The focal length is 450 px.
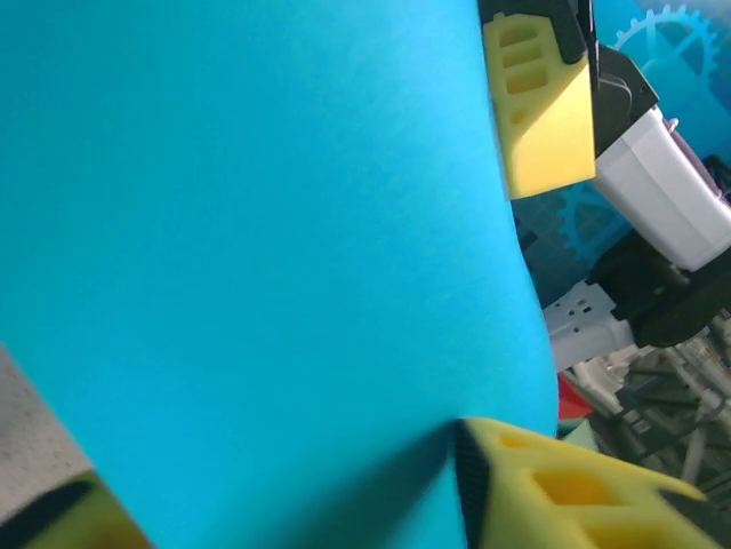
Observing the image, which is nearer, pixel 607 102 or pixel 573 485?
pixel 573 485

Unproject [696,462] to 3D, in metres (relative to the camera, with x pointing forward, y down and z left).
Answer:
(2.353, 1.008, -1.769)

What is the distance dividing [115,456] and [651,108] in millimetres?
319

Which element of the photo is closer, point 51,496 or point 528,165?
point 51,496

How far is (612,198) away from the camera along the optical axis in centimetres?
31.7

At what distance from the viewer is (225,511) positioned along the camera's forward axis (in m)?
0.061

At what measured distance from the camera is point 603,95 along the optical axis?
9.31 inches

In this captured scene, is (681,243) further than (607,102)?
Yes

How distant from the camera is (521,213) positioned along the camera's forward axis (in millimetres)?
636

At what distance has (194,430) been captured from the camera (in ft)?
0.207

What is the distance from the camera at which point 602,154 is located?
28.1 centimetres

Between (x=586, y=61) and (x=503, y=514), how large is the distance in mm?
113

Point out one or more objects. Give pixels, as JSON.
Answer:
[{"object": "sheet", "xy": [251, 229]}]

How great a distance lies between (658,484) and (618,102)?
23.9 cm

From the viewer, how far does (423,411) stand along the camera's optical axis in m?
0.089

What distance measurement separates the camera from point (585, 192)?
1.977ft

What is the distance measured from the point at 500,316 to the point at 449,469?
35 millimetres

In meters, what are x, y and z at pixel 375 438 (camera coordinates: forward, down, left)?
(0.084, 0.031, -0.002)
